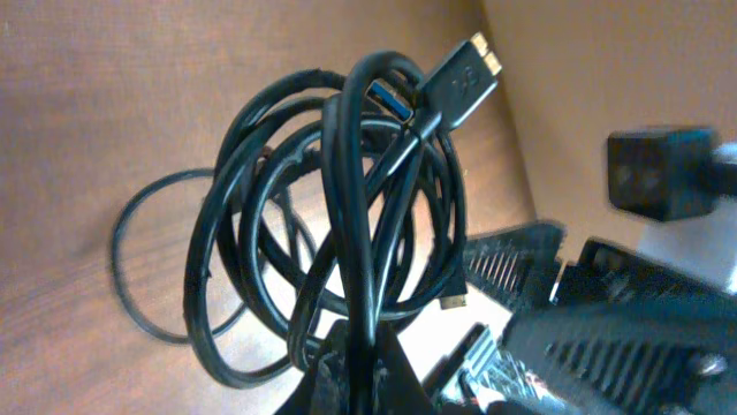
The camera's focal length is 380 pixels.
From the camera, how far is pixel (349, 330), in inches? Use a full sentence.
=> Pixel (349, 330) is at a depth of 3 inches.
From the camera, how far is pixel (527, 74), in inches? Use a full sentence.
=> Pixel (527, 74) is at a depth of 31 inches.
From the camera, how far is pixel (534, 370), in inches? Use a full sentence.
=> Pixel (534, 370) is at a depth of 6 inches.
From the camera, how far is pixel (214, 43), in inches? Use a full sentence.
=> Pixel (214, 43) is at a depth of 15 inches.
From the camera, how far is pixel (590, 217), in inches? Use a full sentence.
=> Pixel (590, 217) is at a depth of 32 inches.
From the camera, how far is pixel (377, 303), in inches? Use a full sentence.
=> Pixel (377, 303) is at a depth of 3 inches.
